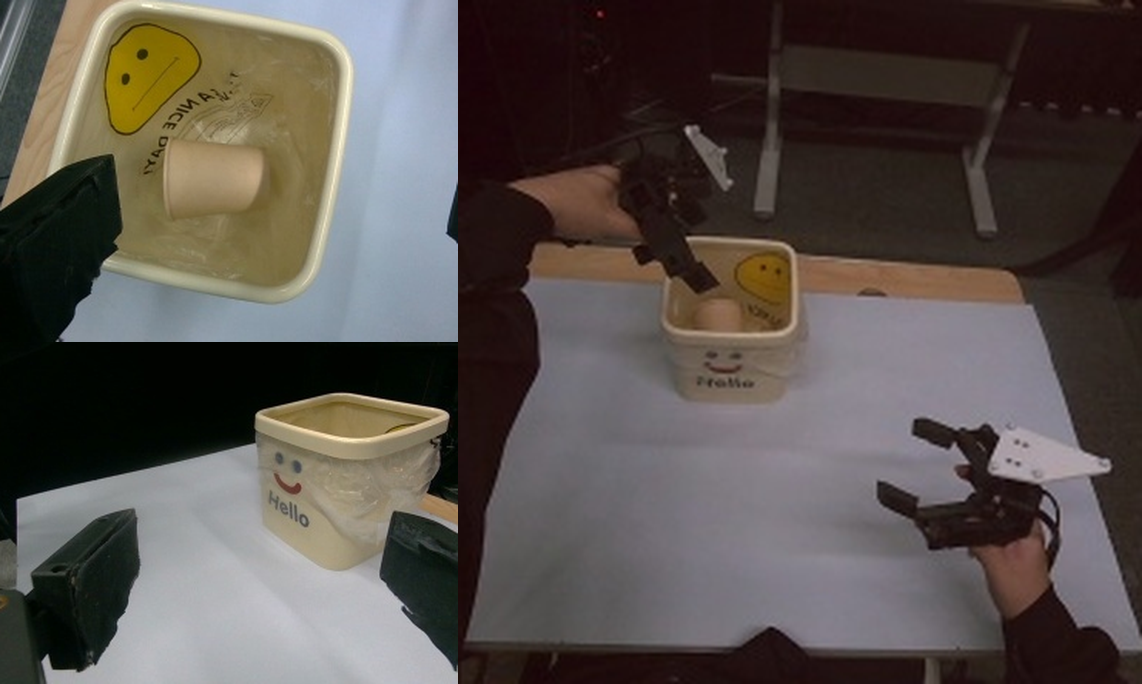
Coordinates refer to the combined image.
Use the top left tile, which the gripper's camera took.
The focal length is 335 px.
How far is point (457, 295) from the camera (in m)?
0.303
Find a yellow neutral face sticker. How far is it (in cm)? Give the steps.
Position in the image: (145, 77)
Edge pixels: (106, 106), (178, 34)
Span in the image = sqrt((178 - 106)^2 + (106 - 34)^2) = 102 px
Physical span ≈ 6.8 cm
Depth = focal length * physical span / span in the image = 335 * 6.8 / 102 = 22.3 cm
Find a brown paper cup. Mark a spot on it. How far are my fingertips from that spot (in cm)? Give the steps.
Where the fingertips would meet: pixel (283, 176), depth ≈ 11.2 cm
Brown paper cup: pixel (212, 179), depth ≈ 25.8 cm
Forward = object depth - fingertip depth = 25.8 - 11.2 = 14.6 cm
Right of the fingertips ≈ -4.1 cm
Down from the fingertips ≈ 1.1 cm
Distance = sqrt(forward^2 + right^2 + down^2) = sqrt(14.6^2 + (-4.1)^2 + 1.1^2) = 15.2 cm
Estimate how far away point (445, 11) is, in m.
0.347
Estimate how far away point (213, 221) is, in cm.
30.1
